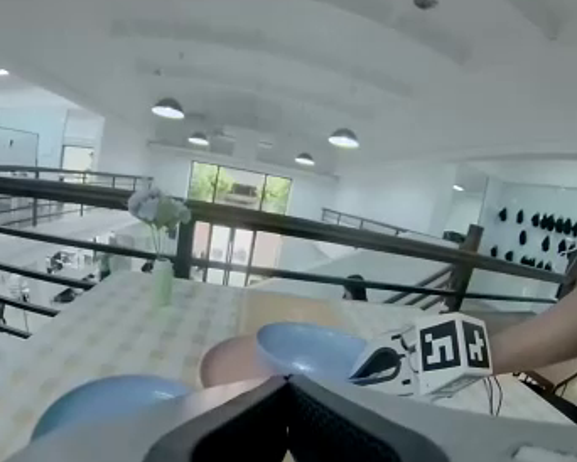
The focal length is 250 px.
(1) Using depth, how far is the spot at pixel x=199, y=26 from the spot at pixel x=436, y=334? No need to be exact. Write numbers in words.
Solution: Four hundred twenty centimetres
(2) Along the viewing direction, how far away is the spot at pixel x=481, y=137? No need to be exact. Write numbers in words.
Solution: Two hundred eighty-one centimetres
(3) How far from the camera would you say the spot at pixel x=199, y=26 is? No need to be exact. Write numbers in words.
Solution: Two hundred ninety-two centimetres
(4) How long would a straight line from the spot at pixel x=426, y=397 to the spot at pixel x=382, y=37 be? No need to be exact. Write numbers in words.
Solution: Three hundred eighty-four centimetres
